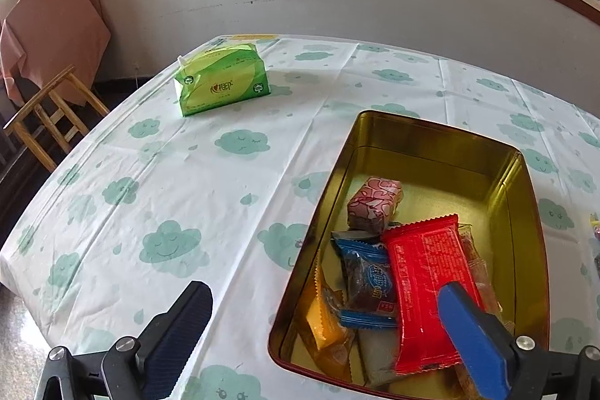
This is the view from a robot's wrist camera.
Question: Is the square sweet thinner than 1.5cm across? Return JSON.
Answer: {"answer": false}

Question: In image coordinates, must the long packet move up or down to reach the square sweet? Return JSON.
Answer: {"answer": "up"}

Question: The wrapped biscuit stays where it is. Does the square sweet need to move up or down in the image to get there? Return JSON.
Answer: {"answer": "down"}

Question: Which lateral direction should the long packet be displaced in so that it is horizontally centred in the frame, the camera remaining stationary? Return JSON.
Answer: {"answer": "left"}

